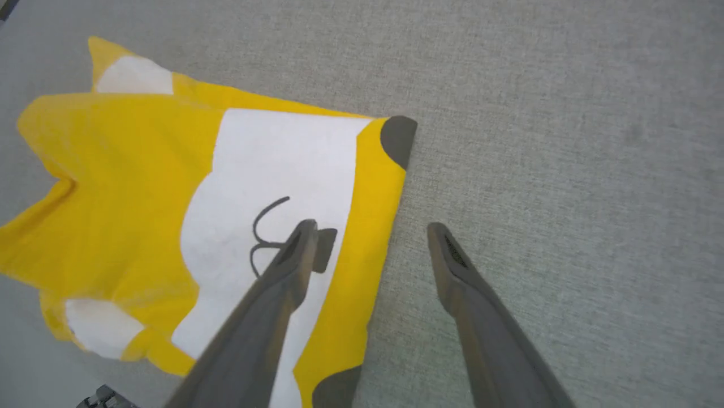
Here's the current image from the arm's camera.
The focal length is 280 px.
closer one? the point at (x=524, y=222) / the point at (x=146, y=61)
The point at (x=524, y=222)
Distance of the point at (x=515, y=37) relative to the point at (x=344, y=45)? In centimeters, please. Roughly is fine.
Approx. 9 centimetres
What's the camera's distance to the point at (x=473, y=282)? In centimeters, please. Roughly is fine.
Approx. 8 centimetres
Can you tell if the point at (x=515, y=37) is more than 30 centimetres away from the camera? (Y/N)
N
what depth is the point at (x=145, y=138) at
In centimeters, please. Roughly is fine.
Approx. 15 centimetres
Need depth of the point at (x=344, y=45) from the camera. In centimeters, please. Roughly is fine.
Approx. 16 centimetres
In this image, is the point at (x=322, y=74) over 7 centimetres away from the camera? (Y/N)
Y
